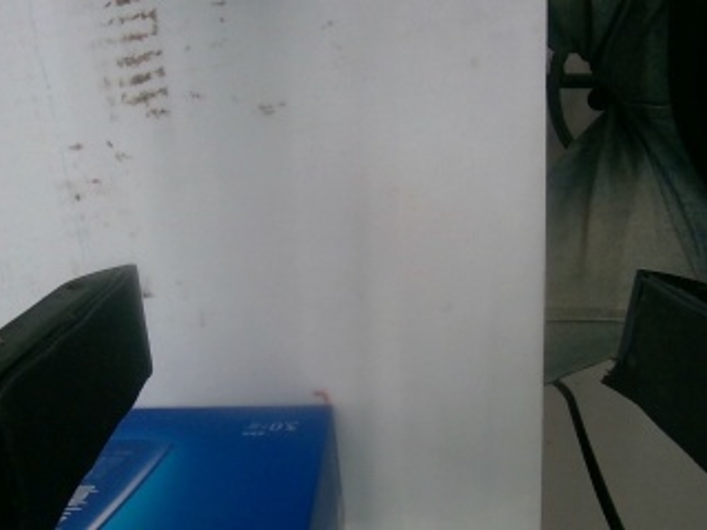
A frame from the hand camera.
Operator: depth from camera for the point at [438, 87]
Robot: It's roughly 27.9 centimeters from the lens.
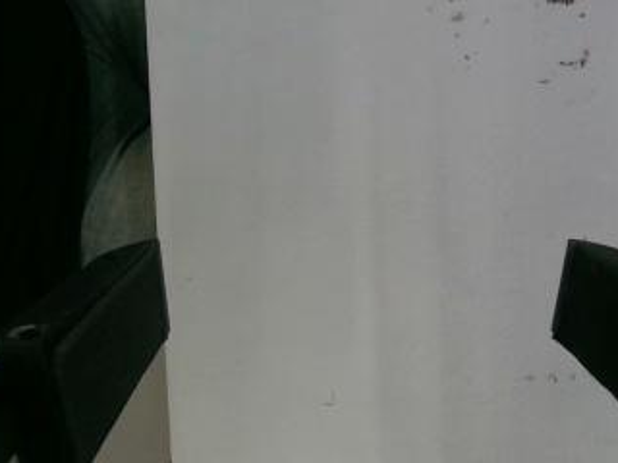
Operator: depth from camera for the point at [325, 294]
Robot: It's roughly 23.6 centimeters from the lens.
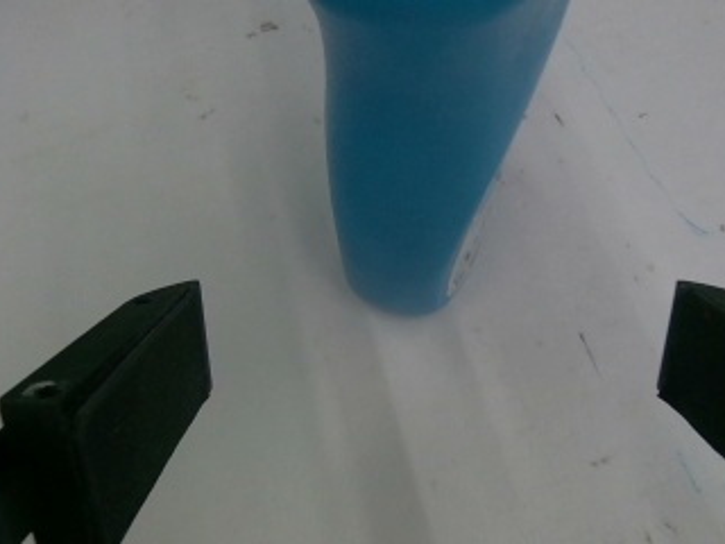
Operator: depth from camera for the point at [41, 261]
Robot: It's roughly 20.9 centimeters from the lens.
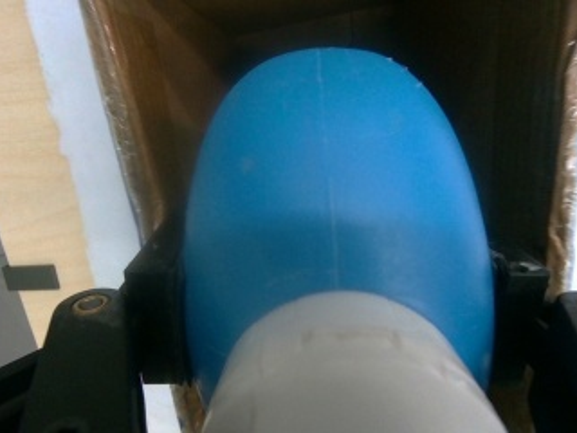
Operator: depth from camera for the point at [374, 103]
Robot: It's roughly 7.8 centimeters from the lens.
